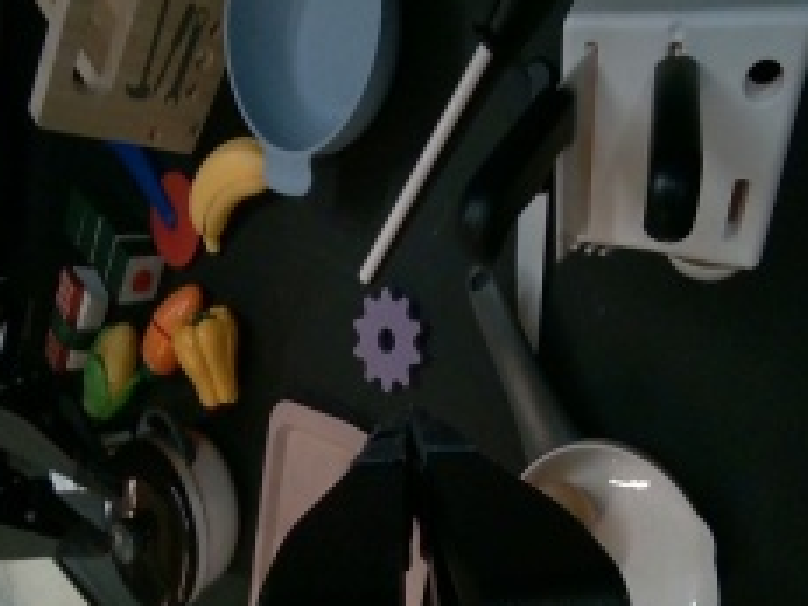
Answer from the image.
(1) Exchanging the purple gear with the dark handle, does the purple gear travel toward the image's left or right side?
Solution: Right
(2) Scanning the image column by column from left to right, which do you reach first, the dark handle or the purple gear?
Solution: The purple gear
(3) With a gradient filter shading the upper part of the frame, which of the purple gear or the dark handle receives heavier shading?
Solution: The dark handle
